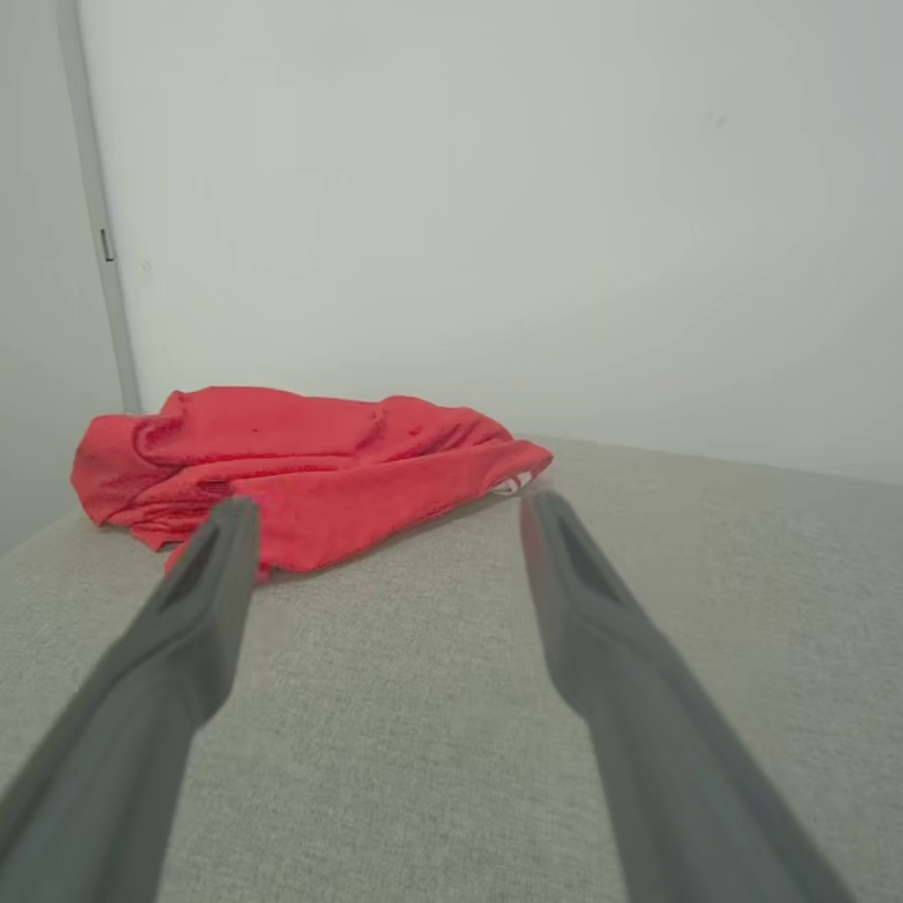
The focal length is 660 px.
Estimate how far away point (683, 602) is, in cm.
33.6
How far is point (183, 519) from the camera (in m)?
0.383
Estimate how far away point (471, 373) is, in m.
0.740
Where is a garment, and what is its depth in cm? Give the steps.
Position in the image: (349, 468)
Endpoints: (72, 471), (481, 494)
Apparent size = √((481 - 72)² + (494 - 471)²) = 410 px
Real size ≈ 24.3 cm
Depth = focal length · real size / apparent size = 660 · 24.3 / 410 = 39.1 cm
